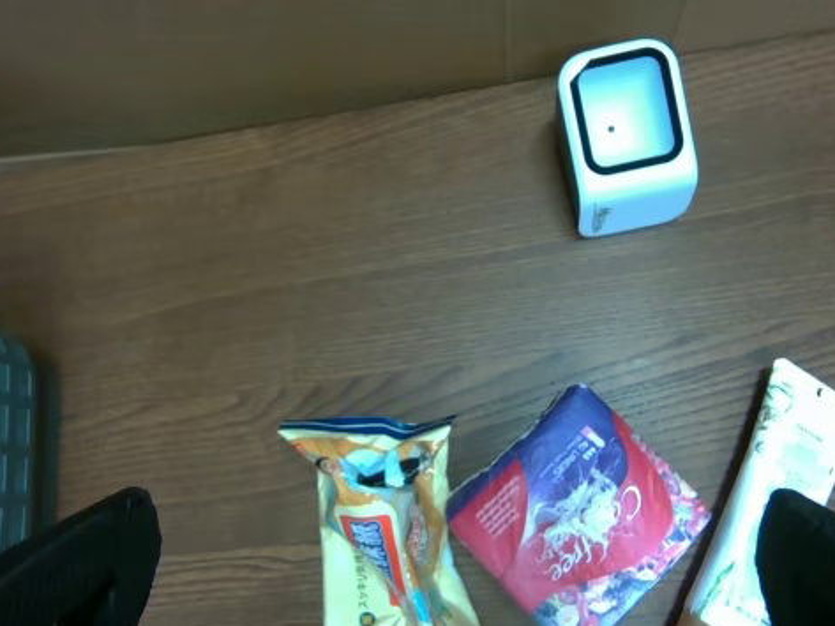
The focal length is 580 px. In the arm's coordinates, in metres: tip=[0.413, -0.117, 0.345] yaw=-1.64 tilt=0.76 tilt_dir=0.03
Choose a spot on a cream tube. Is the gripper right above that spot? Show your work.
Cream tube: at (809, 422)
Spot straight below the gripper: (487, 502)
Offset right in the picture ≈ 0.224 m
Offset up in the picture ≈ 0.053 m
Picture right, in the arm's axes = (cos(yaw), sin(yaw)) = (cos(-1.64), sin(-1.64)) = (-0.069, -0.998)
Picture up, in the arm's axes = (-sin(yaw), cos(yaw)) = (0.998, -0.069)
Move = offset right * picture right + offset up * picture up = 0.224 * (-0.069, -0.998) + 0.053 * (0.998, -0.069) = (0.037, -0.227) m
Target = tip + move = (0.413, -0.117) + (0.037, -0.227) = (0.450, -0.344) m
Distance to move = sqrt(0.037^2 + (-0.227)^2) = 0.230 m
Lined up (within 0.02 m)? 0.230 >= 0.02, so no
